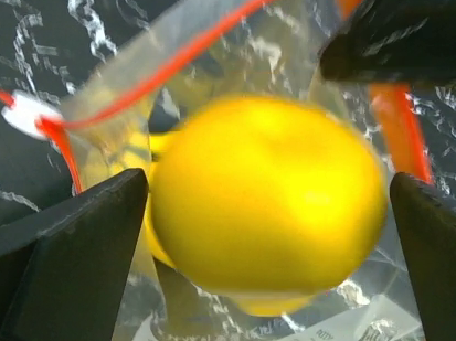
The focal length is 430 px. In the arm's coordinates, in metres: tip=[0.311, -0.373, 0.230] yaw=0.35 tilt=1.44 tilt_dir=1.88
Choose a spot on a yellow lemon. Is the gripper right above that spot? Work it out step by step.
Yellow lemon: at (268, 204)
Where the gripper would land: (268, 186)
Error right in the picture ≈ -0.007 m
Error up in the picture ≈ -0.017 m
Picture right, in the arm's axes = (cos(yaw), sin(yaw)) = (cos(0.35), sin(0.35)) = (0.939, 0.343)
Picture up, in the arm's axes = (-sin(yaw), cos(yaw)) = (-0.343, 0.939)
Move = error right × picture right + error up × picture up = -0.007 × (0.939, 0.343) + (-0.017) × (-0.343, 0.939) = (-0.001, -0.018) m
Goal = tip + move = (0.311, -0.373) + (-0.001, -0.018) = (0.310, -0.391) m
Distance to move = √((-0.001)² + (-0.018)²) = 0.018 m
Lined up (within 0.02 m)? 0.018 < 0.02, so yes
